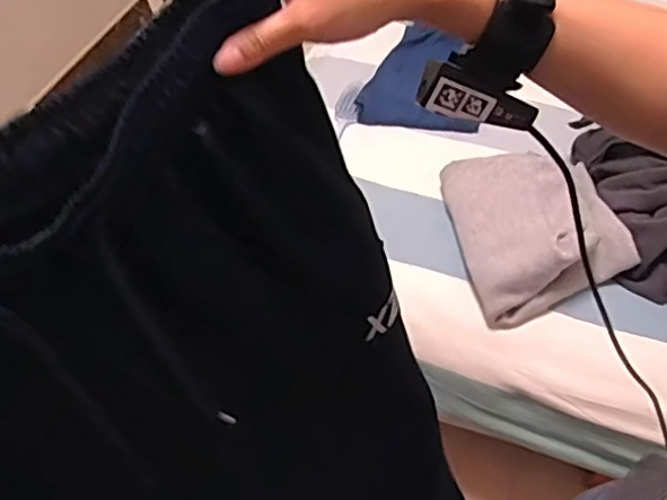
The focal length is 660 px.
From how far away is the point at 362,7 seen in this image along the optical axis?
348mm

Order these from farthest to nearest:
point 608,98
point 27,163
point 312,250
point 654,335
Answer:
point 654,335
point 312,250
point 608,98
point 27,163

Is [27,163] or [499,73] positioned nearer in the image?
[27,163]

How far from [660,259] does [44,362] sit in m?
0.914

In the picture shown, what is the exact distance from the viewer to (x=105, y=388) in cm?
37.4

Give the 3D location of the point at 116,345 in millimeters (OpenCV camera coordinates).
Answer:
(-113, 50, 371)

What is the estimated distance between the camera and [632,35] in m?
0.347

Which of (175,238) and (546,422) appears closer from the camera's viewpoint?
(175,238)

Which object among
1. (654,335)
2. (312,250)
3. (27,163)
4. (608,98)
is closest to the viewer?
(27,163)

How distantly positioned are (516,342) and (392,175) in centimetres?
45.2

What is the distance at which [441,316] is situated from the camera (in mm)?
1029

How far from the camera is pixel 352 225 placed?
0.471 m

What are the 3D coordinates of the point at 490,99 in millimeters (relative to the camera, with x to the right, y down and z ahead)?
(95, -90, 387)

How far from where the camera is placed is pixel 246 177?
0.399 meters

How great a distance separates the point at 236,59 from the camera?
371 mm

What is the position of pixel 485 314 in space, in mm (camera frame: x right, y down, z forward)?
(234, 96, 997)

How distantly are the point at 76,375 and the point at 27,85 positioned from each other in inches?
95.58

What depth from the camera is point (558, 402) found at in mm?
978

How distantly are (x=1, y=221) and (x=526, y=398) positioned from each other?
849 millimetres

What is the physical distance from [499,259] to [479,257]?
0.104 feet

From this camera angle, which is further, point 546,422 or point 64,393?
point 546,422

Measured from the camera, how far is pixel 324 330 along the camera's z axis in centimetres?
49.7

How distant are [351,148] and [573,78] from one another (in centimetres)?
93.8
